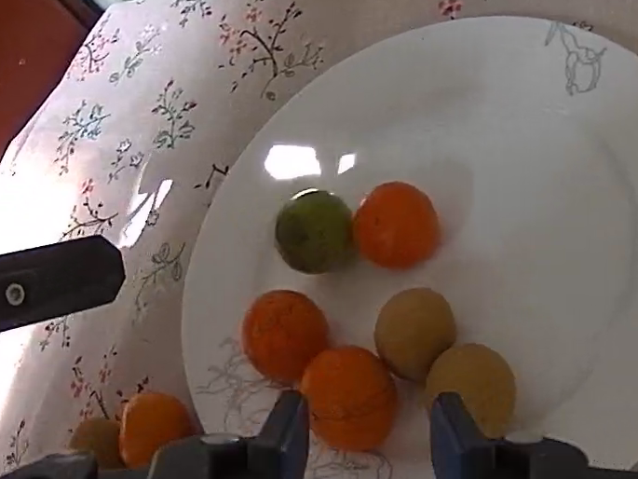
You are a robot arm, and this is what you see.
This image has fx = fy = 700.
the on-screen vertical direction for getting the round white ceramic plate at (570, 176) to the brown-yellow round fruit at (415, 323) is down
To reach the round white ceramic plate at (570, 176), the small yellow-brown fruit at (467, 369) would have to move horizontally in the image, toward the right.
For horizontal centring in the image, the brown-yellow round fruit at (415, 323) has to move to the left.
Sliding the round white ceramic plate at (570, 176) over to the small yellow-brown fruit at (467, 369) would move it in the image in this vertical direction: down.
